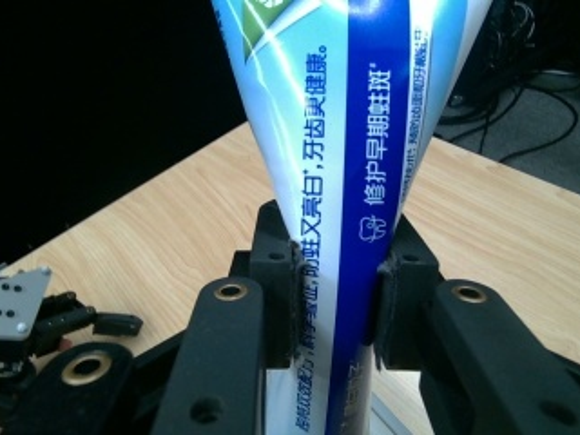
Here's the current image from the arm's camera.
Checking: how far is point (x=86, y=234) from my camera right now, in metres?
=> About 0.49 metres
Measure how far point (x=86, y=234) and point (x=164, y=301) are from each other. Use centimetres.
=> About 17 centimetres
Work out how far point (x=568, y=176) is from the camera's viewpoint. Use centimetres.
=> About 124 centimetres
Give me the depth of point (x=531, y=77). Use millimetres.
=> About 1622 millimetres
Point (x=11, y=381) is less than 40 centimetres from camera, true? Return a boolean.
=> True
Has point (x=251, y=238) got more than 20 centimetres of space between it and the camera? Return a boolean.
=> True
